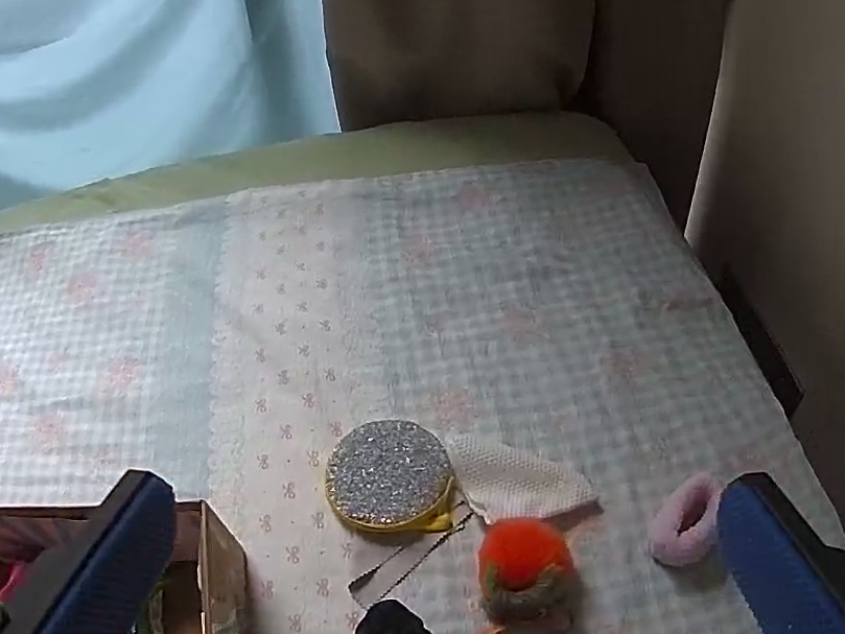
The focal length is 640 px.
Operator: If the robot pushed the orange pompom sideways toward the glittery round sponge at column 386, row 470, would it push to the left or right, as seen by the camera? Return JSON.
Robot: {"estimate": "left"}
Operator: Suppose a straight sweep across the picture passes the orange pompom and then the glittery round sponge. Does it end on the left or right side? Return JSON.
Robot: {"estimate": "left"}
